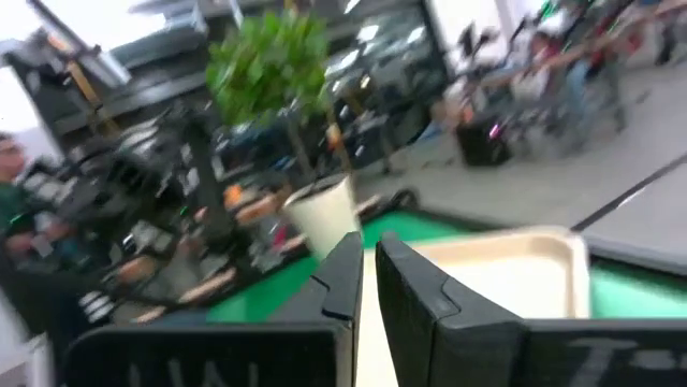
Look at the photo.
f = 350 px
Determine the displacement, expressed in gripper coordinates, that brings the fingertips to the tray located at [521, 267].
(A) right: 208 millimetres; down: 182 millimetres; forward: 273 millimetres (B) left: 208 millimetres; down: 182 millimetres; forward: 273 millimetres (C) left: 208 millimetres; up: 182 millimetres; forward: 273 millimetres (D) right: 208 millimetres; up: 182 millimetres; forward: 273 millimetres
(A)
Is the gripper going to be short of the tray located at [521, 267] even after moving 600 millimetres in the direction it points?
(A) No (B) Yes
(A)
